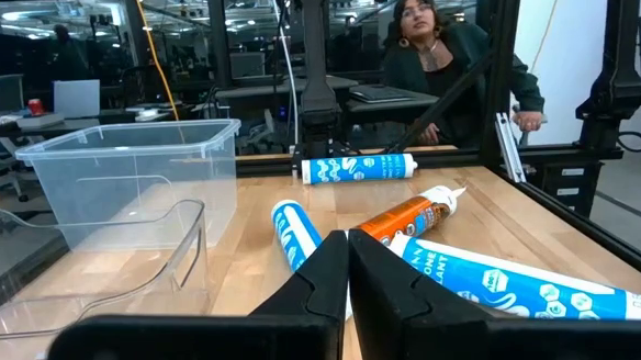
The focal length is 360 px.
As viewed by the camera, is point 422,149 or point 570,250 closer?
point 570,250

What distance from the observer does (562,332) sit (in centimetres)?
3.4

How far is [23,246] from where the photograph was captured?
1.556 ft

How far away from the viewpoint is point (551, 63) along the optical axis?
115.29 inches

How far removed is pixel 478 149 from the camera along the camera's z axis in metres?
0.806

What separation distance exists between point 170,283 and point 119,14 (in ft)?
10.540

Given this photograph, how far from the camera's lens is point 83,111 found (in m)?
2.224

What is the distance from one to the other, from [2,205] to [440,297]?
4.122 metres

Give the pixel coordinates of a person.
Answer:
(443,48)

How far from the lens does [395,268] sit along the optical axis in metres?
0.077

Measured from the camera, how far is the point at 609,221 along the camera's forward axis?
2.289 m

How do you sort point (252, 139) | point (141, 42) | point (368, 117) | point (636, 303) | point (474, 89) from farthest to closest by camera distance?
point (141, 42), point (368, 117), point (252, 139), point (474, 89), point (636, 303)

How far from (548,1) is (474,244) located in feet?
10.369

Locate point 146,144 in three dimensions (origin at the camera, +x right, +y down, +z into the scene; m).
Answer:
(-0.292, -0.060, 0.591)

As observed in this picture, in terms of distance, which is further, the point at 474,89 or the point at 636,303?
the point at 474,89

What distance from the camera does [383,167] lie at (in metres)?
0.715

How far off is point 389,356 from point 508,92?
0.809m

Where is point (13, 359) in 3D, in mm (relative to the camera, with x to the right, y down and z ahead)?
(-285, 167, 322)
